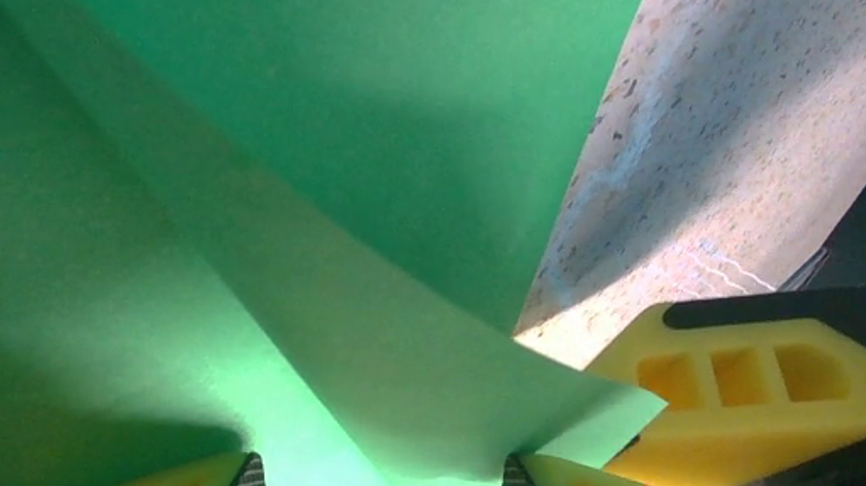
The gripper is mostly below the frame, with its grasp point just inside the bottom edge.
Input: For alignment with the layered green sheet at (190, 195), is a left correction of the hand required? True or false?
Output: True
